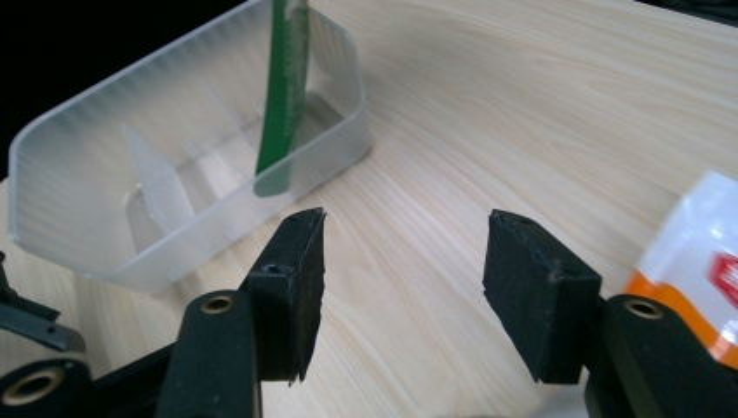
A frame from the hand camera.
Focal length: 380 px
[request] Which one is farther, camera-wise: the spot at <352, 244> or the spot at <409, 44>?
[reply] I'd go with the spot at <409, 44>.
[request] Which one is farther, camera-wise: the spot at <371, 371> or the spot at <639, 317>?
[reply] I'd go with the spot at <371, 371>.
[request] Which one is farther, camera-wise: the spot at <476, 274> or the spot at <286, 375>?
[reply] I'd go with the spot at <476, 274>.
